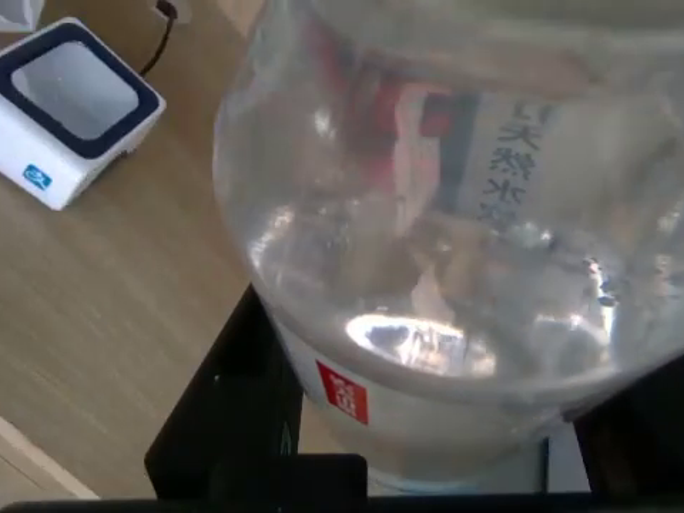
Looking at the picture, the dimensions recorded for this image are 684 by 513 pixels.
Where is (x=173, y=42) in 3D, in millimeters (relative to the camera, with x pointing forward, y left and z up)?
(535, 190, 243)

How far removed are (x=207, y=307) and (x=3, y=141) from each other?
19.7 centimetres

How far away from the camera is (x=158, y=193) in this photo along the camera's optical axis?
1.478 ft

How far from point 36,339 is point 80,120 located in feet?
0.528

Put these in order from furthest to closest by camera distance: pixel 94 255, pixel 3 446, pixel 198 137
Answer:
pixel 198 137 → pixel 94 255 → pixel 3 446

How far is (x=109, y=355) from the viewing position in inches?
14.43

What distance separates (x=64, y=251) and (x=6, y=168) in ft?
0.227

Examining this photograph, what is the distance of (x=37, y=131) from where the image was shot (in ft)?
1.078

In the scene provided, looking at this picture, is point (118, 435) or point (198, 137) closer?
point (118, 435)

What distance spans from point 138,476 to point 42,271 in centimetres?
16.8

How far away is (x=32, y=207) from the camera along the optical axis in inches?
14.52

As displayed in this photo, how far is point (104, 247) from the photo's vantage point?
0.396 metres

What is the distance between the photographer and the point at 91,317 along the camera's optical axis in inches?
14.53

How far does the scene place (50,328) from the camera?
34.7cm

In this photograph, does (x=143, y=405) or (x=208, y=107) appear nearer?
(x=143, y=405)

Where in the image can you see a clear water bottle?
[498, 242]

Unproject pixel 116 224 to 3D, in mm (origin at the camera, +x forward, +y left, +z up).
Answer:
(410, 192, 27)

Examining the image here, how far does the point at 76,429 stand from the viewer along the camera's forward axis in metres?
0.335
